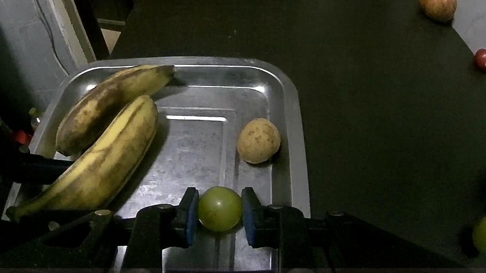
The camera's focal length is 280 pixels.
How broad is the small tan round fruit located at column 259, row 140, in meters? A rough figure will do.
I'd estimate 0.03 meters.
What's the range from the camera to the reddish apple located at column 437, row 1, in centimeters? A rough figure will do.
That's 28 centimeters.
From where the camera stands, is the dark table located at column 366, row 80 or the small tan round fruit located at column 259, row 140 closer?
The small tan round fruit, it seems.
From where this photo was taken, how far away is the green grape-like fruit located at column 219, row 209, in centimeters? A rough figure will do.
14 centimeters.
